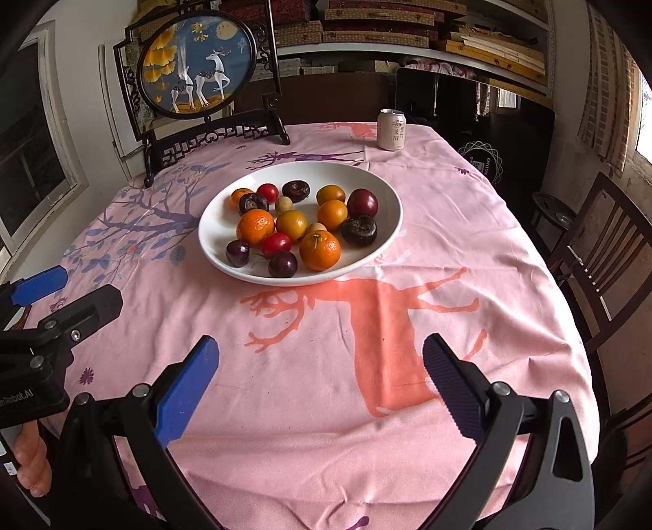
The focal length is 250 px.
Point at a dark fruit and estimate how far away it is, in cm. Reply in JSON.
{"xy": [358, 230], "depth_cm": 26.9}
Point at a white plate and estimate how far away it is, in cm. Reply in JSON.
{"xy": [218, 221], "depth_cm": 31.9}
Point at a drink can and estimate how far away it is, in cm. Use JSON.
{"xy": [392, 120], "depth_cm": 46.1}
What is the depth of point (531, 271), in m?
0.23
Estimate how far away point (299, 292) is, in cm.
25.3
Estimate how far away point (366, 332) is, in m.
0.22
